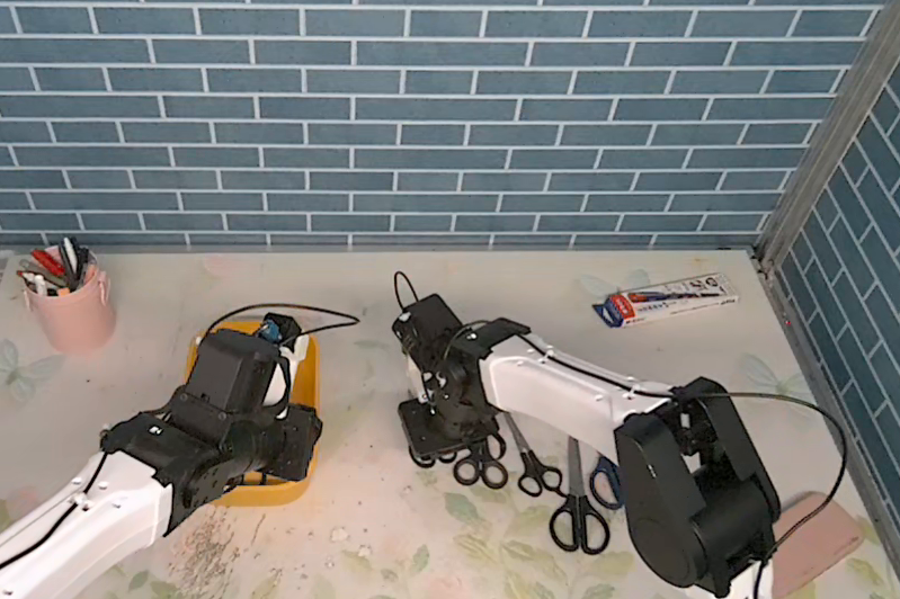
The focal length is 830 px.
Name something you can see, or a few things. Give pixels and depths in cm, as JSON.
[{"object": "blue white toothpaste box", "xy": [677, 296], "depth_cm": 116.2}, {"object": "pink metal pen holder", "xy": [81, 322], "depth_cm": 109.2}]
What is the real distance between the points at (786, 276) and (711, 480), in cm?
79.6
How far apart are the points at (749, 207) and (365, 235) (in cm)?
56.9
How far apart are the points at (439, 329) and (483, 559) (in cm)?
28.0
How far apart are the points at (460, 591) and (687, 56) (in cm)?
70.5
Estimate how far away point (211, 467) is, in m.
0.621
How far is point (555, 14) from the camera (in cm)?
98.1
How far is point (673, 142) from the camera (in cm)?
112.0
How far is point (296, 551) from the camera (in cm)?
94.1
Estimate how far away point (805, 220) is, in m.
1.201
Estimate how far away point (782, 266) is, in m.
1.269
